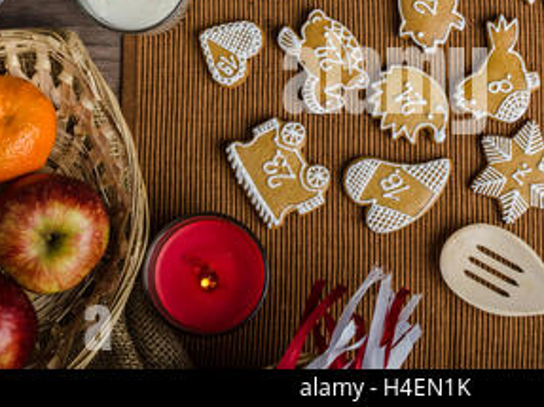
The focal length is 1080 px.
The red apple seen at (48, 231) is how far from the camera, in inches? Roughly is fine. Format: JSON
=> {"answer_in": 25}
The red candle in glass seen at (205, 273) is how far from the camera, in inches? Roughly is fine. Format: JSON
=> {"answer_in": 26}
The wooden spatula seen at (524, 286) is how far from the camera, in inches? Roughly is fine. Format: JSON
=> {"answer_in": 27}
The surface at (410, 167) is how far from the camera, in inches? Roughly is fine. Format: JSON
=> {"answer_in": 28}
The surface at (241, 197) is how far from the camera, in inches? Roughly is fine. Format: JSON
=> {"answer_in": 28}
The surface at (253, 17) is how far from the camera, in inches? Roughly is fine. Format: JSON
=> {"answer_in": 28}
